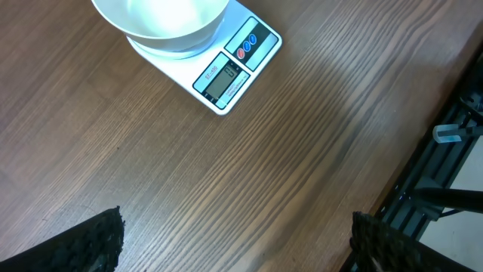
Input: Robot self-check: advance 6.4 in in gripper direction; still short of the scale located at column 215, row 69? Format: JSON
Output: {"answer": true}
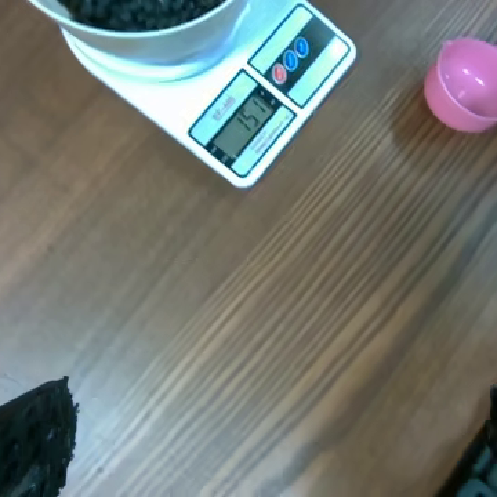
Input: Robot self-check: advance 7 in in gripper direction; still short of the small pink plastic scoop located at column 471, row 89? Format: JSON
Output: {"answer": true}
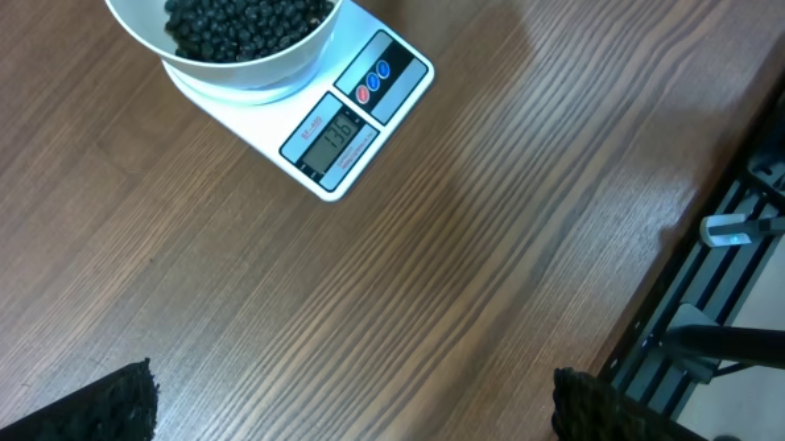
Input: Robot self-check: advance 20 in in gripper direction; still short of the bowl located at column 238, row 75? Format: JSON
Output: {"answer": false}
